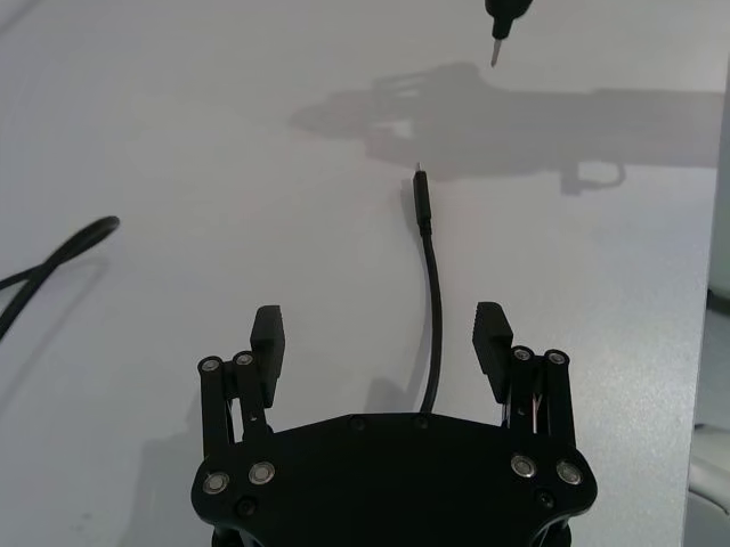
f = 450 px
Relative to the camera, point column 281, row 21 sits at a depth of 13.9 in.
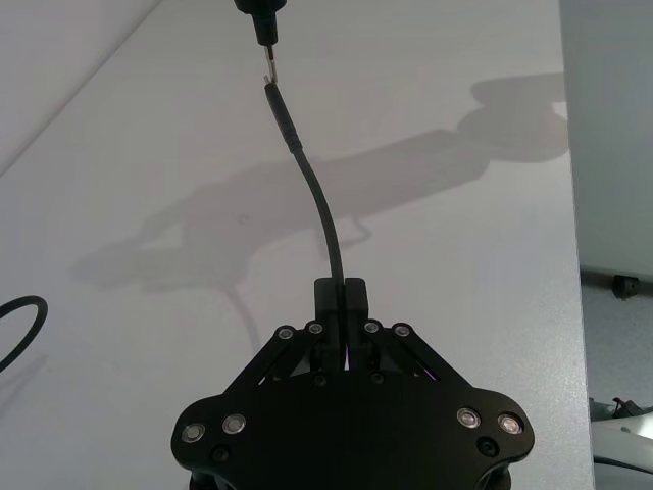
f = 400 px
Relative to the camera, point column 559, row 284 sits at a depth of 10.3 in.
